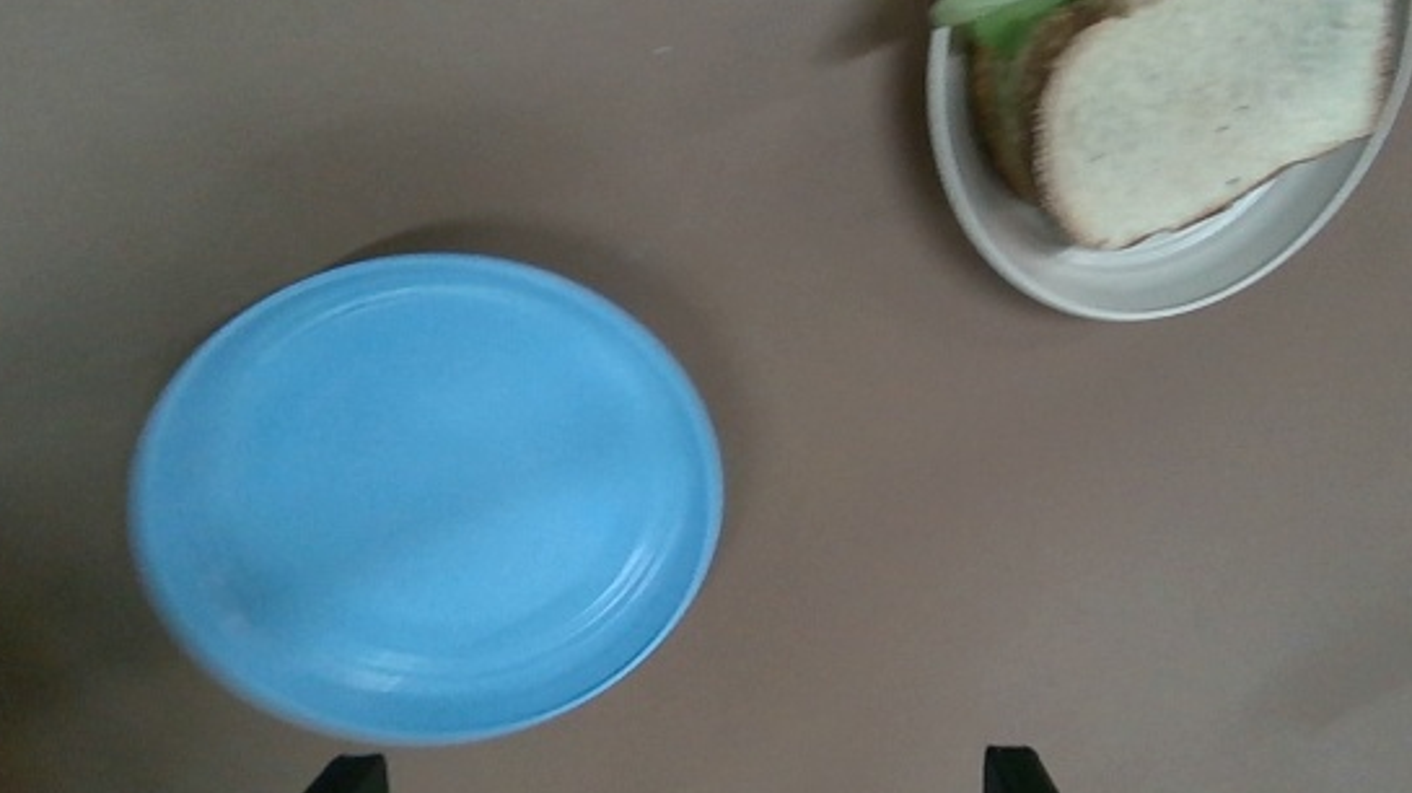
> Do you know how wide the plate at 423,506 is? Tell me briefly.
That'd be about 0.20 m.
> At what distance from the camera does the bread slice at 1229,55 appear? Tell me briefly.
The depth is 0.35 m.
> Checking: how far is the plate at 423,506 from my camera right now? Tell me briefly.
Close to 0.38 m.
